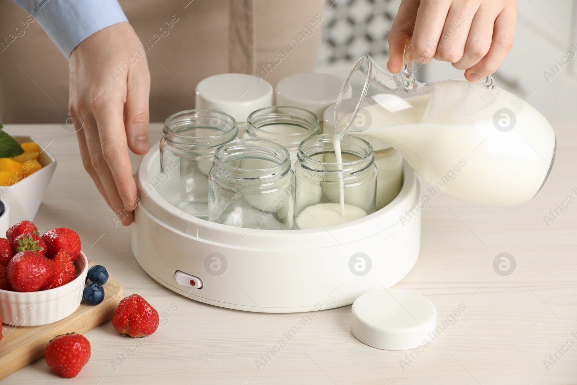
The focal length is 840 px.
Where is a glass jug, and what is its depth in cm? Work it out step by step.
Pixel: (452, 132)
Edges: (343, 87), (549, 170)
Size in pixels = √((549 - 343)² + (170 - 87)²) = 222 px
Real size ≈ 18.0 cm
Distance = focal length × real size / size in pixels = 840 × 18.0 / 222 = 68.1 cm
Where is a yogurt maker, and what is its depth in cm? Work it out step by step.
Pixel: (272, 253)
Edges: (134, 248), (415, 257)
Size in pixels = √((415 - 134)² + (257 - 248)²) = 281 px
Real size ≈ 23.0 cm
Distance = focal length × real size / size in pixels = 840 × 23.0 / 281 = 68.8 cm
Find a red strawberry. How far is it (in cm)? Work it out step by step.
Pixel: (135, 317)
Edges: (114, 312), (157, 323)
Size in pixels = √((157 - 114)² + (323 - 312)²) = 44 px
Real size ≈ 3.5 cm
Distance = focal length × real size / size in pixels = 840 × 3.5 / 44 = 66.8 cm
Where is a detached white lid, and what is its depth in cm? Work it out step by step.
Pixel: (393, 319)
Edges: (352, 317), (436, 321)
Size in pixels = √((436 - 352)² + (321 - 317)²) = 84 px
Real size ≈ 6.6 cm
Distance = focal length × real size / size in pixels = 840 × 6.6 / 84 = 66.0 cm
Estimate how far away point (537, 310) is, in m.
0.693
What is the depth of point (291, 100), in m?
0.830
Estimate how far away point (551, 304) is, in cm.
70.0
